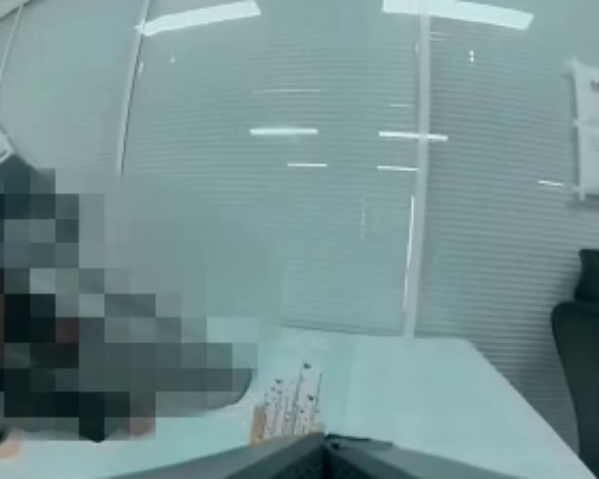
So how far away from us is the spot at [54, 81] in this picture, in inches?
Answer: 50in
Which object has the greater depth, the spot at [512, 118] or the spot at [131, 116]?
Answer: the spot at [131, 116]
In this image, which is closer: the spot at [452, 426] or the spot at [246, 175]?
Answer: the spot at [452, 426]
